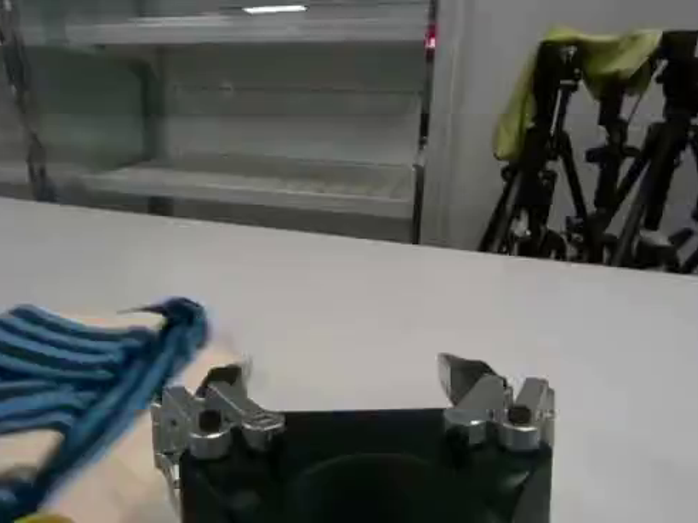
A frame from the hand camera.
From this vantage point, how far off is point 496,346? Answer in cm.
Roughly 37.7 centimetres from the viewpoint.

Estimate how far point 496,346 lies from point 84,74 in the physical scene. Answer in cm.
About 132.4 centimetres.

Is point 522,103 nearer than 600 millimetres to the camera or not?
No

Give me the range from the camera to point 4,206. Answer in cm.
Estimated at 74.0 centimetres.

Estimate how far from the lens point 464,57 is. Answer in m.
1.351 metres, roughly.

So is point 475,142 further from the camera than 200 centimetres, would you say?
No

